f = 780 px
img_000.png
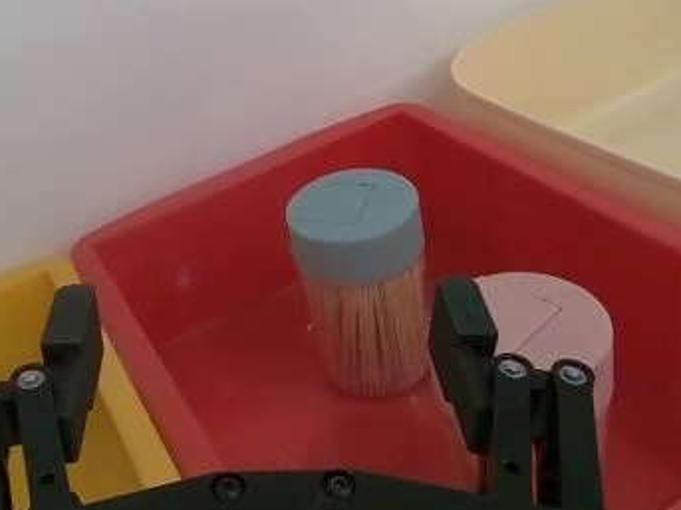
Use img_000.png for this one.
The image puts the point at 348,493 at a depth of 11.8 cm.
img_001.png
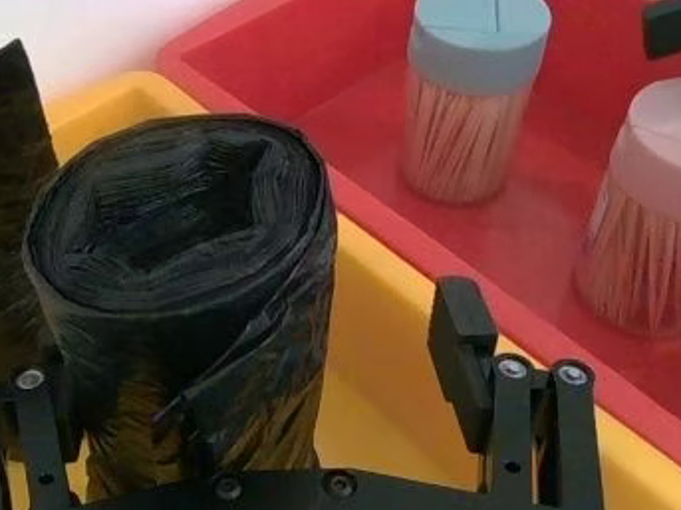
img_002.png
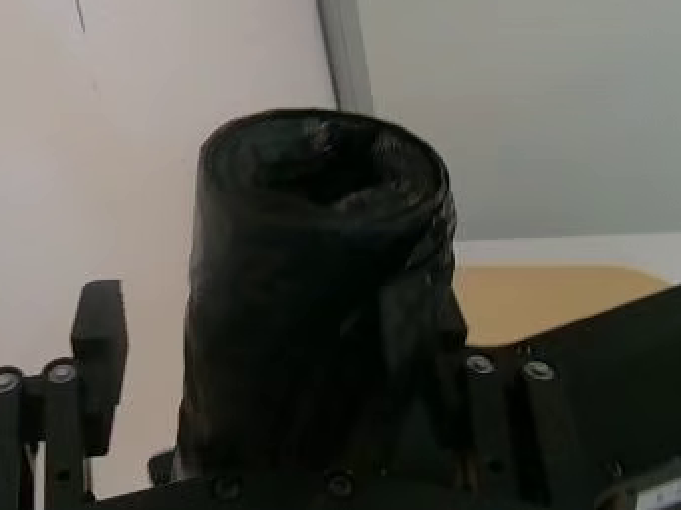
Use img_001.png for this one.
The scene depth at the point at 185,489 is 11.6 cm.
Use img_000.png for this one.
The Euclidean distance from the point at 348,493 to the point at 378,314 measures 17.6 cm.
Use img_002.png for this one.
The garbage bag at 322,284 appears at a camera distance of 12.6 cm.
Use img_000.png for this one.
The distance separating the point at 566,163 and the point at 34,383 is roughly 23.3 cm.
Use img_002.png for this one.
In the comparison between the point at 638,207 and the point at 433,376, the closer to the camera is the point at 433,376.
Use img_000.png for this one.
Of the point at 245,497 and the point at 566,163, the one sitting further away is the point at 566,163.
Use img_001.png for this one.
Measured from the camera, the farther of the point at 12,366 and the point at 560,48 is the point at 560,48.
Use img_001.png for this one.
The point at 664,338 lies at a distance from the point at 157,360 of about 22.5 cm.
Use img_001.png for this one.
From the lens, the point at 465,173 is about 32.3 cm away.
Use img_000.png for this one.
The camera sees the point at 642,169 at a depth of 28.6 cm.
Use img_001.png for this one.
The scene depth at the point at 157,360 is 12.3 cm.
